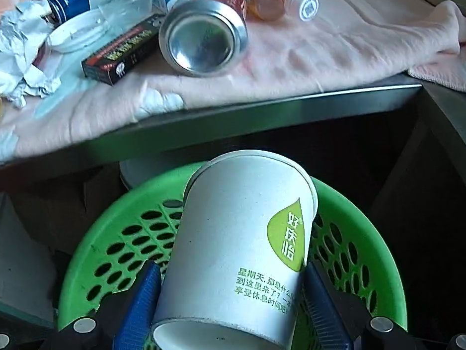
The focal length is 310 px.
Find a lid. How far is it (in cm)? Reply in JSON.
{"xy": [301, 4], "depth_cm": 24.2}
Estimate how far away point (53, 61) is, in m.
0.304
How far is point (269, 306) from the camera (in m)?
0.092
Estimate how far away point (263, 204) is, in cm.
11.3
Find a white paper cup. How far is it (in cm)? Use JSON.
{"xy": [226, 309], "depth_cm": 8.8}
